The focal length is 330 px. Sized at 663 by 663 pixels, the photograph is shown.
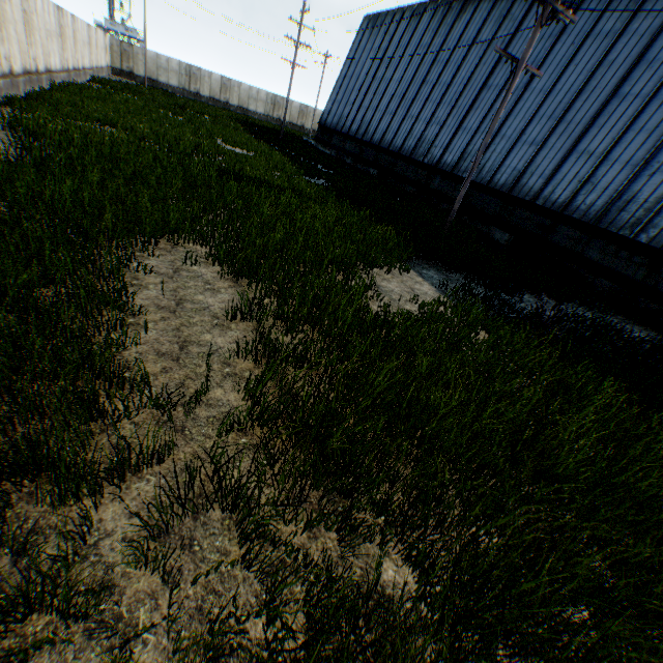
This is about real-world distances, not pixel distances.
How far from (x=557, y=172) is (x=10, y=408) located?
18620 mm

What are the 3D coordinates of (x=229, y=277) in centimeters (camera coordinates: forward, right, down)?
(575, -177, -94)

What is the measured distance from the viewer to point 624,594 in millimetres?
2529

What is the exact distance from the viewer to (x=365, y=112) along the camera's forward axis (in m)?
27.7

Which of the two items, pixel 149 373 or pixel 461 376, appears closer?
pixel 149 373

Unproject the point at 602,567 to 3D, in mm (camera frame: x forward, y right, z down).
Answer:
(2648, 2164, 1883)

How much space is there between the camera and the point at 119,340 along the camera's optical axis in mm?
3502

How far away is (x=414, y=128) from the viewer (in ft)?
73.6

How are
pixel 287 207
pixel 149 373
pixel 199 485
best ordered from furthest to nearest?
pixel 287 207 > pixel 149 373 > pixel 199 485

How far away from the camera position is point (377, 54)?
28.1 meters

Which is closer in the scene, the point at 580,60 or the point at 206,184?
the point at 206,184

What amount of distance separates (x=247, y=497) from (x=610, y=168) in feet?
56.3

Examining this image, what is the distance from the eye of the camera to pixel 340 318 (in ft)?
16.3

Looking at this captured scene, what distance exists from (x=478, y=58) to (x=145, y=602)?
26.3 m

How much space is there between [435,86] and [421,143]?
3.77 metres

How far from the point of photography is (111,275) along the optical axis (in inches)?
179

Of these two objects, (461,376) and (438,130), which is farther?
(438,130)

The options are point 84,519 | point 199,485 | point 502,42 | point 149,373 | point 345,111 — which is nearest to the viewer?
point 84,519

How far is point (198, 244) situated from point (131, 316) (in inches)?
110

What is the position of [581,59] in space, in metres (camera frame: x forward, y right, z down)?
(14.46, 10.91, -11.86)

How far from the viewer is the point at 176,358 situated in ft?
12.4

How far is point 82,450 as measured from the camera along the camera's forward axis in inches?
104

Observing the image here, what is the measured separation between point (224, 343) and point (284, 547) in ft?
8.21
